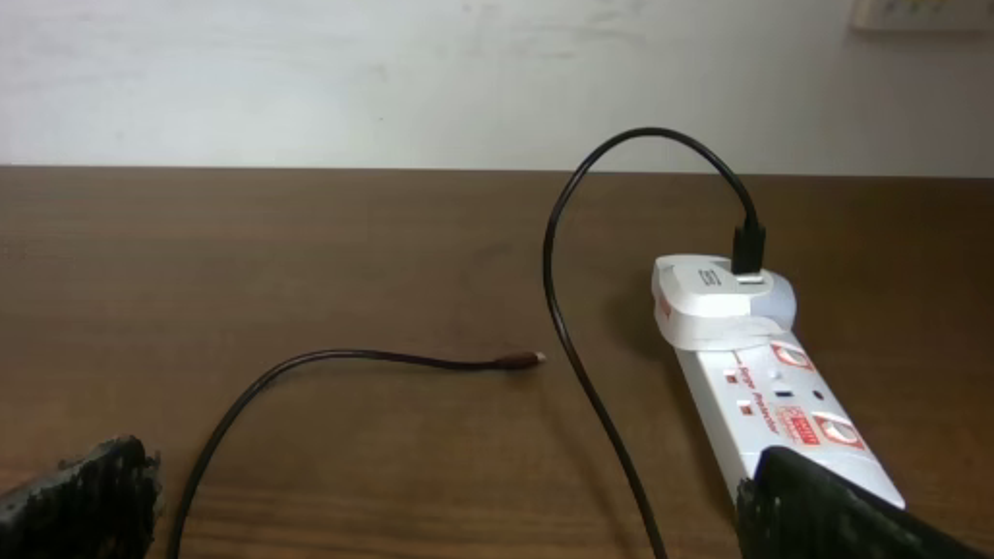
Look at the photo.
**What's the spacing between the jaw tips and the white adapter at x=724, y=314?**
about 0.277 metres

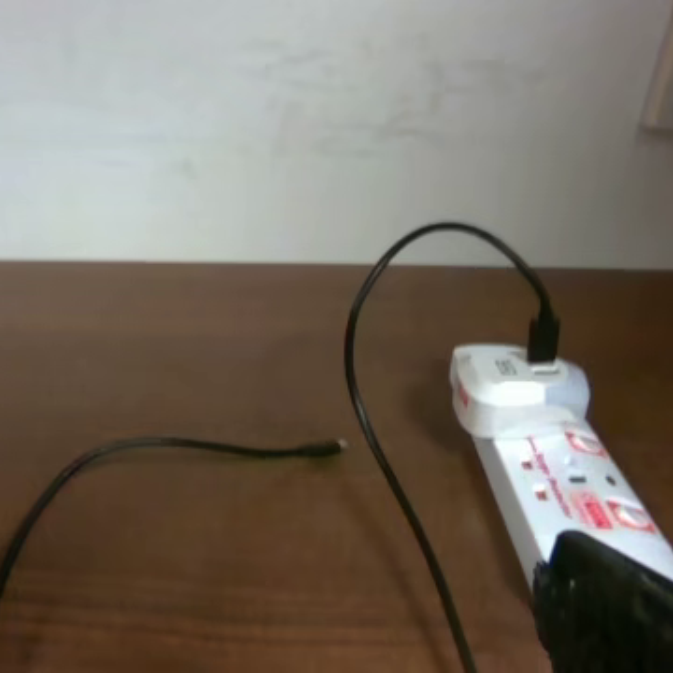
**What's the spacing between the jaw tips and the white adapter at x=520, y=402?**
about 0.277 metres

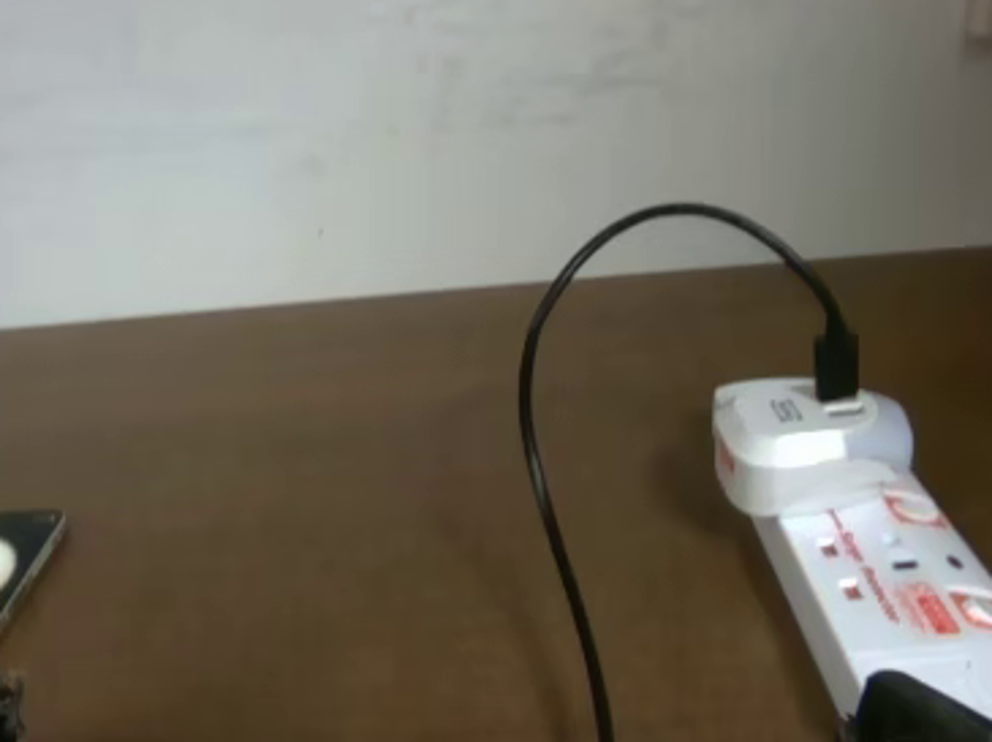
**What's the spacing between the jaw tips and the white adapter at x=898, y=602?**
about 0.255 metres

